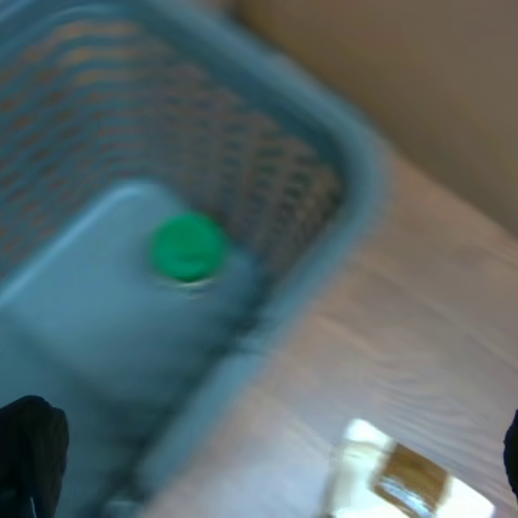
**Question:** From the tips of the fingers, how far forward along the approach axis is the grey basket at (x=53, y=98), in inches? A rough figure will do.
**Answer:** Around 13 in

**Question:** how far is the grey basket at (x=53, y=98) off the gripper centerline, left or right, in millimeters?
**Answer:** 195 mm to the left

